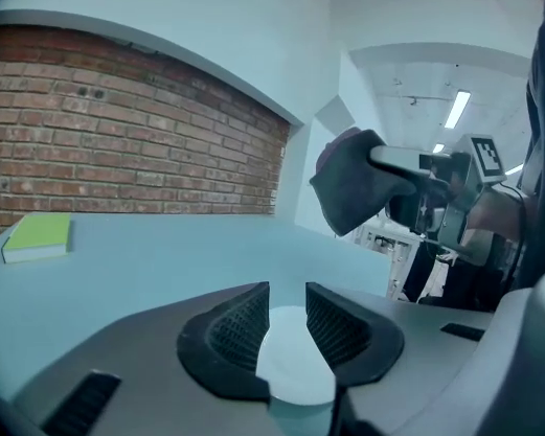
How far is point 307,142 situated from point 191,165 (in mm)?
711

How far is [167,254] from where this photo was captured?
365 mm

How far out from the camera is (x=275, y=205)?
3.747 feet

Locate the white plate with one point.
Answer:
(291, 360)

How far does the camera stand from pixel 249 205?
0.986 metres

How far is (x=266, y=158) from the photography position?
3.211 feet

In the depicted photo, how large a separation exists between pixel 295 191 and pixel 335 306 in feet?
3.231

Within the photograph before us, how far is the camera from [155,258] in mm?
333

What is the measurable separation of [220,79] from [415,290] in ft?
6.700

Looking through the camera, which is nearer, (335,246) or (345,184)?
(345,184)

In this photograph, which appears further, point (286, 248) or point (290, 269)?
point (286, 248)

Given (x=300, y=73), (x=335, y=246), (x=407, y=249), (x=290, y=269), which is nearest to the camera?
(x=290, y=269)

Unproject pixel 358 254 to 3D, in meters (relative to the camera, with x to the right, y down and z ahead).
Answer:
(0.328, 0.148, 0.556)

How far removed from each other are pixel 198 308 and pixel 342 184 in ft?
0.583

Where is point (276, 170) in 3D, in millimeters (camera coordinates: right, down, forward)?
(26, -330, 1074)

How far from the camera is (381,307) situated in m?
0.061

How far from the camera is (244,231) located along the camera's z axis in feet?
2.140

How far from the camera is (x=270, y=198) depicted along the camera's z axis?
43.13 inches
